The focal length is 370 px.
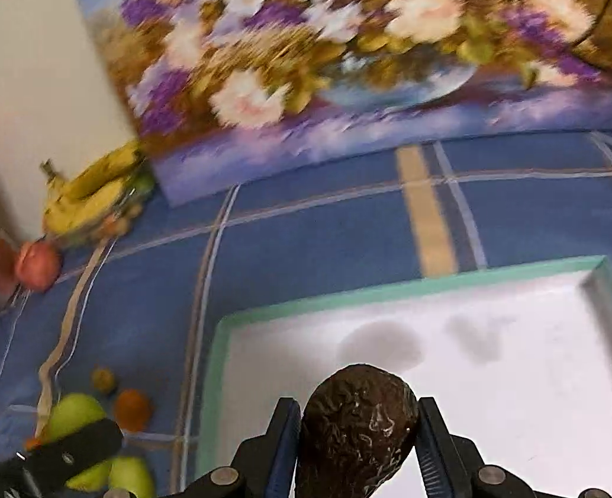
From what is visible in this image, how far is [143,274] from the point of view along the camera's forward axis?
0.390 meters

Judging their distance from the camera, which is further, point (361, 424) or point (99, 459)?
point (99, 459)

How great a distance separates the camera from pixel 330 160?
410 mm

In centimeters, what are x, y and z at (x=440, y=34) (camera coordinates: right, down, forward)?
(12.5, -22.6, 30.7)

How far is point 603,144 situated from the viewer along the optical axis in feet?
1.003

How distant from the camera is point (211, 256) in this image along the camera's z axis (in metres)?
0.364

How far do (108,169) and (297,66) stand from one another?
28.2cm

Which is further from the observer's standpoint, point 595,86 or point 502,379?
point 595,86

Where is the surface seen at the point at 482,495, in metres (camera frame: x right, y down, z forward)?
(0.036, 0.051, 0.057)

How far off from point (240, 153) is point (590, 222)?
0.372 meters

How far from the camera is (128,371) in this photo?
0.307 m

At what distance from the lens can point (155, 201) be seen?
0.501 metres

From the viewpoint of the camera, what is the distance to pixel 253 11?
31.7 cm

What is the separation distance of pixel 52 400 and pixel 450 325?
426mm

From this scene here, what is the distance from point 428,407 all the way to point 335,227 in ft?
0.802

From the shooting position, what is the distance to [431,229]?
289mm

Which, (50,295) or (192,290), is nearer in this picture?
(192,290)

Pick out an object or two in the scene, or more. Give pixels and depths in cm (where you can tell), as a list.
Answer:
- tray (414, 280)
- dark wrinkled avocado (354, 441): 8.9 cm
- flower painting (354, 37): 32.5 cm
